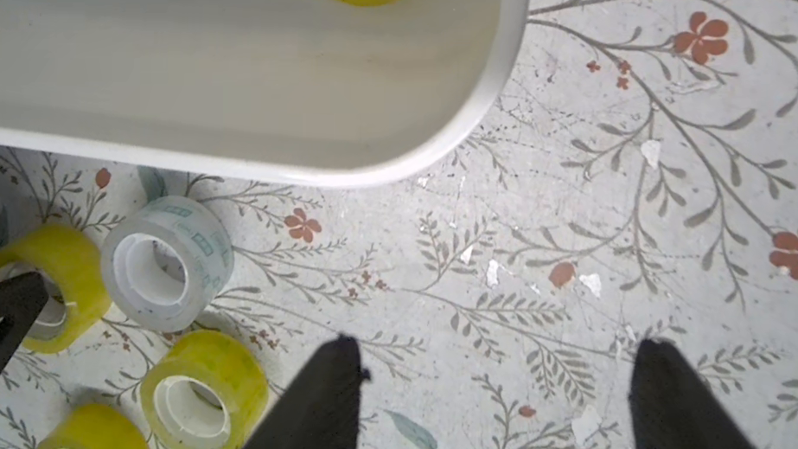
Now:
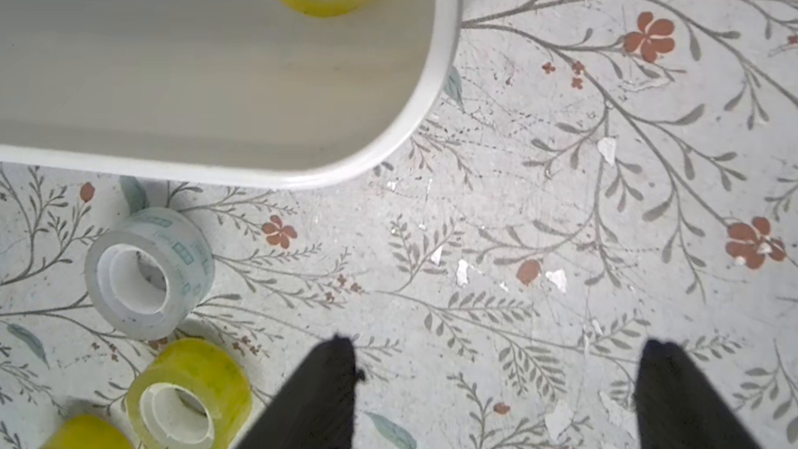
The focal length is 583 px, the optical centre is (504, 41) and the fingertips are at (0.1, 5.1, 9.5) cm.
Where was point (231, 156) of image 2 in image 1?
[259, 150]
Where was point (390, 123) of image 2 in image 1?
[442, 126]
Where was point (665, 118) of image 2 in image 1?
[713, 123]
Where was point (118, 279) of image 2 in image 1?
[135, 268]
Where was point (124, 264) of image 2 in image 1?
[140, 254]
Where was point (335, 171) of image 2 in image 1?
[376, 172]
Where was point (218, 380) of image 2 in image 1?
[235, 374]
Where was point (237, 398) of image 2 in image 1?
[254, 392]
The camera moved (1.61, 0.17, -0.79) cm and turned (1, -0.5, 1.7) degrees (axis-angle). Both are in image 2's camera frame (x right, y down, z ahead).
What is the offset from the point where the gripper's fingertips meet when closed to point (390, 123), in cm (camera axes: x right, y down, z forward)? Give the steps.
In image 1: (442, 126)
Lens distortion: small
With the camera's turn undone = (442, 126) rotated by (-1, 0.5, -1.7) degrees = (450, 138)
Shift in x = 450 - 390 = 60 px
Pixels from centre = 450 - 504 = -54 px
Depth = (focal length * move right - pixels from centre * move ahead) / shift = (583 * 1.61 - (-54) * (-0.79)) / 60 = (938.63 - 42.66) / 60 = 895.97 / 60 = 14.9 cm
Right of the camera: about -2.9 cm
Down from the camera: about 1.9 cm
From the fingertips = (right, down, depth) - fingertips = (-2.9, 1.9, 14.9) - (0.1, 5.1, 9.5) = (-3.0, -3.2, 5.4) cm
Is that point where the fingertips would close? no
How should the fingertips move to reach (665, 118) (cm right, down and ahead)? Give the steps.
In image 1: (713, 123)
Lens distortion: small
With the camera's turn undone = (713, 123) rotated by (-1, 0.5, -1.7) degrees = (722, 127)
Shift in x = 722 - 665 = 57 px
Pixels from centre = 722 - 504 = 218 px
Depth = (focal length * move right - pixels from centre * move ahead) / shift = (583 * 1.61 - 218 * (-0.79)) / 57 = (938.63 - (-172.22)) / 57 = 1110.85 / 57 = 19.5 cm
Right of the camera: about 5.4 cm
Down from the camera: about 2.4 cm
From the fingertips = (right, down, depth) - fingertips = (5.4, 2.4, 19.5) - (0.1, 5.1, 9.5) = (5.3, -2.7, 10.0) cm
Is that point where the fingertips would close? no
